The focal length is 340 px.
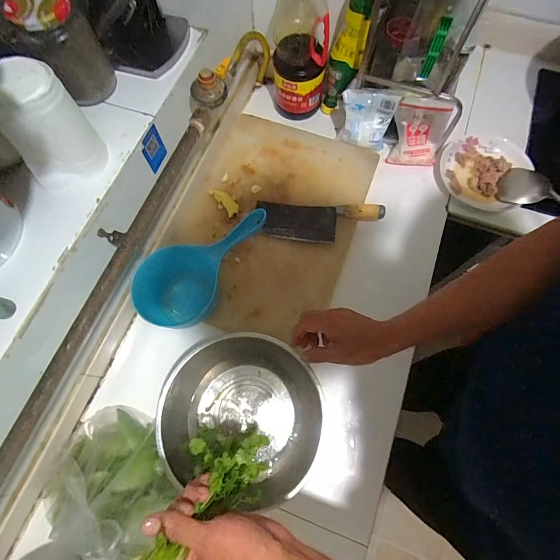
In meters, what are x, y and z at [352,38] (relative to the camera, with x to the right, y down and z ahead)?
(0.139, -0.461, 0.647)

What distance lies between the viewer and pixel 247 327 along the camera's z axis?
0.635 m

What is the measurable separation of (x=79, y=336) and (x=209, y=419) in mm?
266

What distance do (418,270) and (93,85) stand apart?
2.215 ft

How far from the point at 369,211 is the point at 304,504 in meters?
0.544

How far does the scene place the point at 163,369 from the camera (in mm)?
690

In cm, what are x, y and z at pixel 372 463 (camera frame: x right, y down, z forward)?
(15.7, 31.0, 57.0)

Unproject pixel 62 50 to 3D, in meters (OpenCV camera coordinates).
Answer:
(-0.309, -0.324, 0.479)

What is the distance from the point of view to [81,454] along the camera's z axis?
0.542 metres

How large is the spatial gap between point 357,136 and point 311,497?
705 millimetres

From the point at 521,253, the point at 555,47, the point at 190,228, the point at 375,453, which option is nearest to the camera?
the point at 521,253

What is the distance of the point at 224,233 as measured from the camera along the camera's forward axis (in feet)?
2.265

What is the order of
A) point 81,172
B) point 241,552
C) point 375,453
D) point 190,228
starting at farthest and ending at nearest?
point 190,228, point 375,453, point 81,172, point 241,552

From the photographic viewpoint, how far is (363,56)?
0.688m

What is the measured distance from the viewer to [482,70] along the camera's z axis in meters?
0.940

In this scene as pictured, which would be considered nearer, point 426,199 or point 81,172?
point 81,172

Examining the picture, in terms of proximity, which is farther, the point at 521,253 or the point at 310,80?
the point at 310,80

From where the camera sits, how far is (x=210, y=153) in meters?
0.747

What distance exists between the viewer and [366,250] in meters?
0.723

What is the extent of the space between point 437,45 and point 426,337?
537 millimetres

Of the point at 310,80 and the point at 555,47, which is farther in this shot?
the point at 555,47

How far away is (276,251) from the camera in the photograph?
681mm

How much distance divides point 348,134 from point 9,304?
679mm
